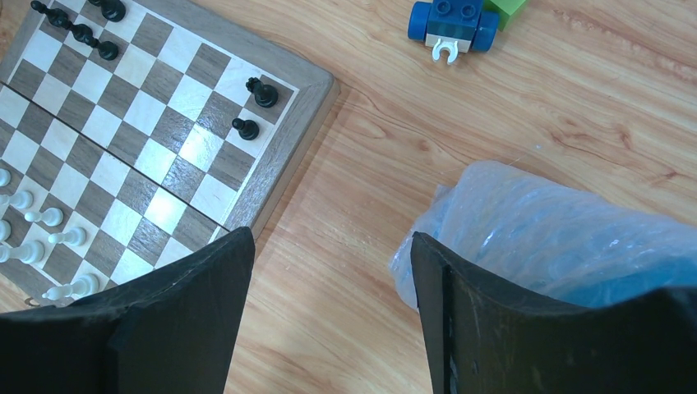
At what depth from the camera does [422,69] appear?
0.912ft

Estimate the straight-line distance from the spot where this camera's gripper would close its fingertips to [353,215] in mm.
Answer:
132

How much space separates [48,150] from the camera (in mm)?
306

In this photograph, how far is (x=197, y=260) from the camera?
0.342ft

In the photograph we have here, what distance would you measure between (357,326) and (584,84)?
0.25m

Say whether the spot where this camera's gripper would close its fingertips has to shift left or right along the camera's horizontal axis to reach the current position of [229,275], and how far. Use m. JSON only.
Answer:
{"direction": "left", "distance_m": 0.033}

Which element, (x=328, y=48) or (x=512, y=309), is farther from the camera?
(x=328, y=48)

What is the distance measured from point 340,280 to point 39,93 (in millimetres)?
314

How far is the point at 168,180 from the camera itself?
0.929ft

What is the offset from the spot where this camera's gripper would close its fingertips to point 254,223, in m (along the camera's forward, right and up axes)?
(0.122, -0.064, -0.004)

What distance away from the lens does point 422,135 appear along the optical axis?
27.5cm

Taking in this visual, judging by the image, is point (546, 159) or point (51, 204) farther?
point (51, 204)

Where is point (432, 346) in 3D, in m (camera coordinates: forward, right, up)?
(0.111, 0.028, -0.048)

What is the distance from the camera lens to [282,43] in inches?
11.80

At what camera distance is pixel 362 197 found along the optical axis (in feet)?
0.92

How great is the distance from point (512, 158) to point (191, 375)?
0.25 metres

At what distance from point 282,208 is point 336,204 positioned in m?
0.05

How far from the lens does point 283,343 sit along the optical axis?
0.935 ft

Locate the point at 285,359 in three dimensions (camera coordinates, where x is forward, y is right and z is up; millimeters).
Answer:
(284, -48, -133)

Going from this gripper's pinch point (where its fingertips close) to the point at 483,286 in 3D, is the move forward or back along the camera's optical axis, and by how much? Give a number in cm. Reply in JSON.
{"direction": "back", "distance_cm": 6.5}

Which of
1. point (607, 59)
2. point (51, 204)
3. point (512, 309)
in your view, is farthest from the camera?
point (51, 204)

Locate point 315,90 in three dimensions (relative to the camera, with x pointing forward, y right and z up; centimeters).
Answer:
(26.6, -2.3, 7.9)

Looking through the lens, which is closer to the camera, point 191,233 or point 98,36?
point 191,233

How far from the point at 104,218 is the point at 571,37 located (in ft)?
1.30

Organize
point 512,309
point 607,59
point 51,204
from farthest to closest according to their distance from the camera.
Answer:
point 51,204 > point 607,59 > point 512,309

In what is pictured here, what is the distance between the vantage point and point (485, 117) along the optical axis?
0.877 ft

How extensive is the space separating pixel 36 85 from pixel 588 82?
0.46m
